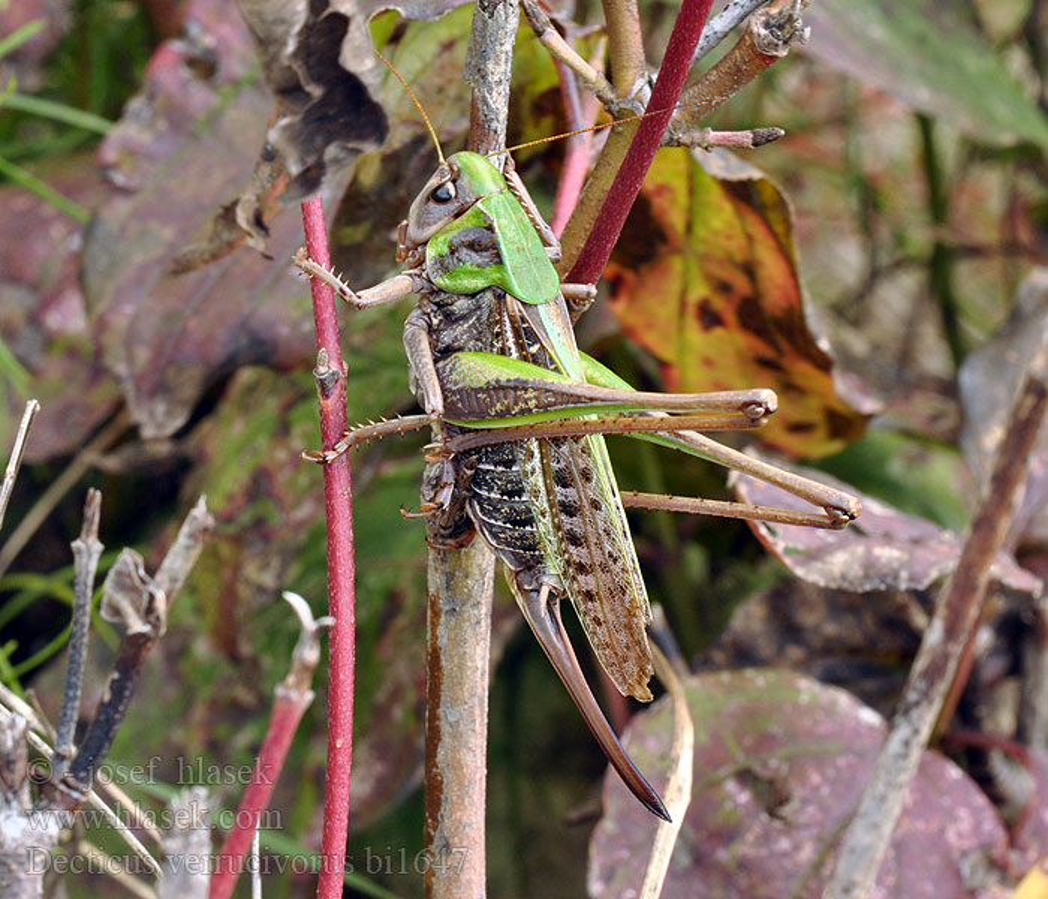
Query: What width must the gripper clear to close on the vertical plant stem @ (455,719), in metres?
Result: 0.005
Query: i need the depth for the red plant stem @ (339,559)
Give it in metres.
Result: 0.123
